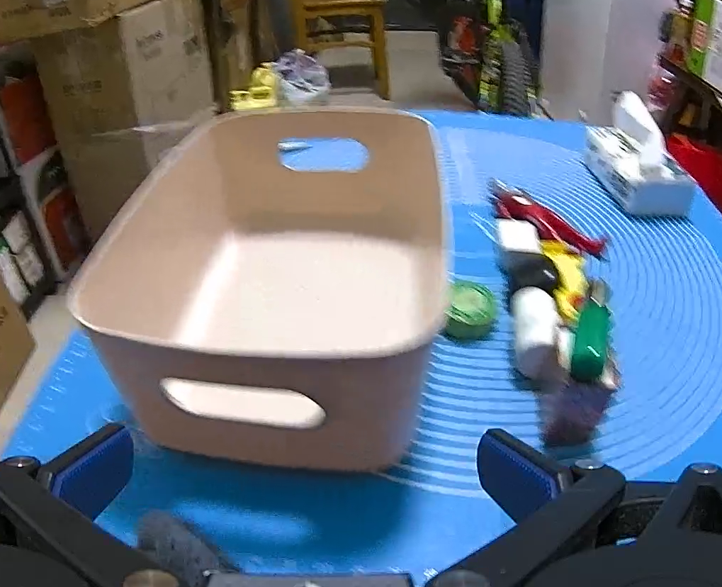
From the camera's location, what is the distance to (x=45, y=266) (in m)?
1.18

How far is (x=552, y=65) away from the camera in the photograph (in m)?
1.93

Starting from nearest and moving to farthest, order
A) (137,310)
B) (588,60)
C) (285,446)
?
(285,446) < (137,310) < (588,60)

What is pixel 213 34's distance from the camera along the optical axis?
4.336 ft

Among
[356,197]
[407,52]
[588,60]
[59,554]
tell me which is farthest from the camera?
[407,52]

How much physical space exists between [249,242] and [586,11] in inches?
63.74

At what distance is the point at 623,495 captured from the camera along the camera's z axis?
0.09m

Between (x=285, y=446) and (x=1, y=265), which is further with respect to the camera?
(x=1, y=265)

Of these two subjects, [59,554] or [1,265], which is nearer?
[59,554]

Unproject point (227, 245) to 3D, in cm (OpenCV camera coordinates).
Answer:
(-12.9, -4.7, 50.1)

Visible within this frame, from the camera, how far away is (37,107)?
3.362 feet

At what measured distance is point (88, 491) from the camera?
0.10 metres

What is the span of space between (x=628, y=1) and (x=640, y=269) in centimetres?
132.6

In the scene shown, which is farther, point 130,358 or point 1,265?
point 1,265

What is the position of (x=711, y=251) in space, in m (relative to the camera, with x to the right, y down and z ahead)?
(0.401, -0.049, 0.506)

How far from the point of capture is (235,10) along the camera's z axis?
1590 mm

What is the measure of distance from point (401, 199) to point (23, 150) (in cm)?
100.0

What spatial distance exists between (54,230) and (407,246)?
107.1 centimetres

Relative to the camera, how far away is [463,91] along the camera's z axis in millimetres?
2093

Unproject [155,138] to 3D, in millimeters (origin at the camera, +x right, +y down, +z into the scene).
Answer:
(-461, -356, 1103)

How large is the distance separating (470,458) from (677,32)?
1.45 metres

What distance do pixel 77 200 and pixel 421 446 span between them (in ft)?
3.90

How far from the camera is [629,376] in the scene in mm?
374
